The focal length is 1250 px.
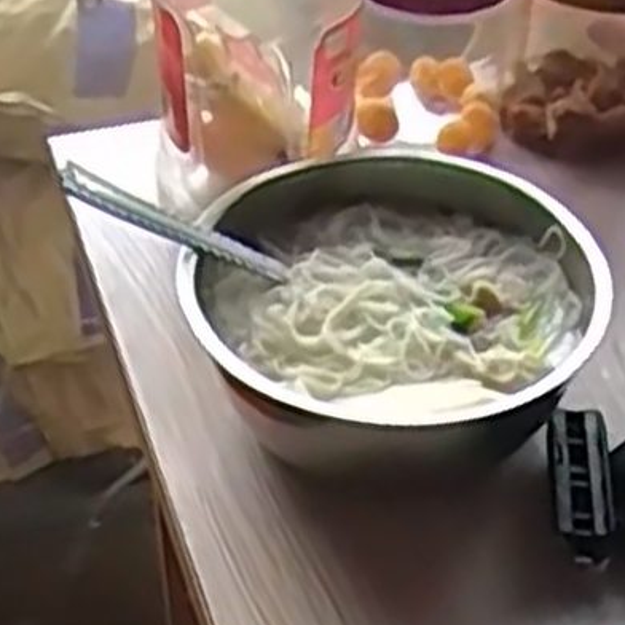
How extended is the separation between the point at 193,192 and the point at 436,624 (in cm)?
26.7

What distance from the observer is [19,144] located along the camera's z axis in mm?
1133

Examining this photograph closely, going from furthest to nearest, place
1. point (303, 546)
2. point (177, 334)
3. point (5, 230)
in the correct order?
point (5, 230) → point (177, 334) → point (303, 546)

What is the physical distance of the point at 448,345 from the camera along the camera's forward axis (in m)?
0.465

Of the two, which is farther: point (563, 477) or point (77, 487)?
point (77, 487)

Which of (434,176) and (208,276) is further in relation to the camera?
(434,176)

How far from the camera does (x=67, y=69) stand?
109.7cm

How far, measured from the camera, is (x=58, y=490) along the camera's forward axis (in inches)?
51.68

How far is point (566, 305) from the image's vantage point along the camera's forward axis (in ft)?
1.579

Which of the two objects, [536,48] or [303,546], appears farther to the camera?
[536,48]

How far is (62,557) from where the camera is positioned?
4.208ft

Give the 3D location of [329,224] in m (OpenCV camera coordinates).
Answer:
(0.007, -0.037, 0.521)

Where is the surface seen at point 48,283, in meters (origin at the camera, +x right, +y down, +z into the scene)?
(-0.248, -0.028, 1.202)

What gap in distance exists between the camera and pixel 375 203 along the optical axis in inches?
20.79

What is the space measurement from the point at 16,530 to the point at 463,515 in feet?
2.998

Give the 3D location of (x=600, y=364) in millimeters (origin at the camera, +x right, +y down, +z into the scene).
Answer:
(122, 22, 524)

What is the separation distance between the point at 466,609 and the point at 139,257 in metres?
0.220

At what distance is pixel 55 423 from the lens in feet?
4.478

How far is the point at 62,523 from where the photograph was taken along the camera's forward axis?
4.246ft

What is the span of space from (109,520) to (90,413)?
0.148 m

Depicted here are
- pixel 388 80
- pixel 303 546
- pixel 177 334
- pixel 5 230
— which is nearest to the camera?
pixel 303 546

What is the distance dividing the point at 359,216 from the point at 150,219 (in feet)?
0.332

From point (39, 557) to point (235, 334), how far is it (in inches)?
34.70
